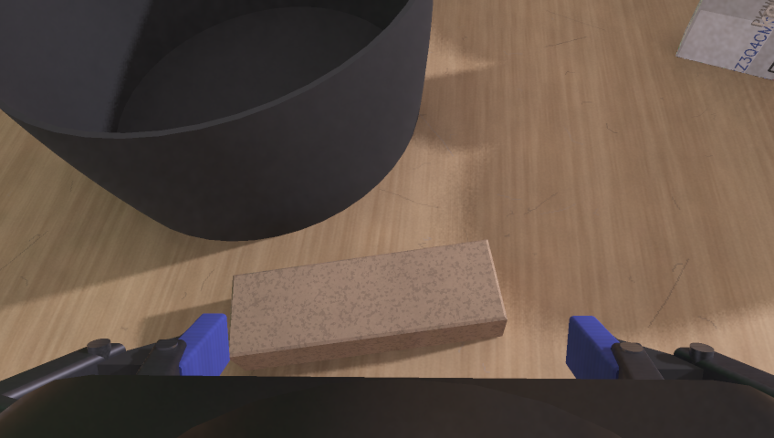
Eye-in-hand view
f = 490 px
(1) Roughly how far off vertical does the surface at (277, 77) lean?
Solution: ~90 deg
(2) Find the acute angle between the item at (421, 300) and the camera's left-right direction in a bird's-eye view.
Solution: ~6 deg
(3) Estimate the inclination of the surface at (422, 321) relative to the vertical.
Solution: ~90 deg
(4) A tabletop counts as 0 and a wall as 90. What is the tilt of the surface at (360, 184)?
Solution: ~81 deg
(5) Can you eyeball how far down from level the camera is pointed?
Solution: ~58 deg
